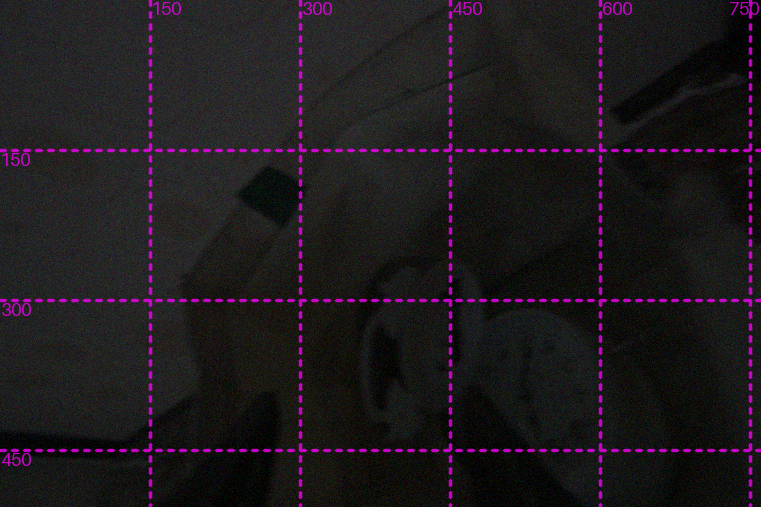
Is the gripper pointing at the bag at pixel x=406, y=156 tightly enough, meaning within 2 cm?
No.
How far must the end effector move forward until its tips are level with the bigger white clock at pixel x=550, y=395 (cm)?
5.9
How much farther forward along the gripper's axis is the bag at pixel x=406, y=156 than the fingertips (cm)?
18.0
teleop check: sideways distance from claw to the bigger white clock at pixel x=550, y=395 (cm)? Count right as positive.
+10.4
